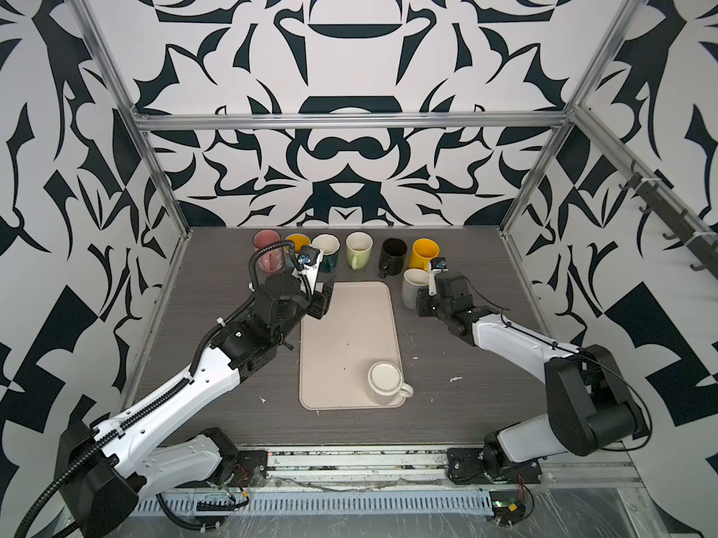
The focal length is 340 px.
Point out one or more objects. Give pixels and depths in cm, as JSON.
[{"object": "black mug", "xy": [392, 254], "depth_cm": 104.1}, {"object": "white mug", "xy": [386, 383], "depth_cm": 80.0}, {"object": "beige serving tray", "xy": [338, 352], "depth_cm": 93.2}, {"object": "white cable duct", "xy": [428, 503], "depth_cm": 71.6}, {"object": "aluminium base rail", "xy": [311, 470], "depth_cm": 76.0}]
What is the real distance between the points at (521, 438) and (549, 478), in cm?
25.5
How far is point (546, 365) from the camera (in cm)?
47.5
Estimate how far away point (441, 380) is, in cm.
88.1
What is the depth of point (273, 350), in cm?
55.3
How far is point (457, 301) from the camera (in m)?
0.72
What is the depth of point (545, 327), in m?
1.04
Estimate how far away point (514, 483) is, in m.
0.73
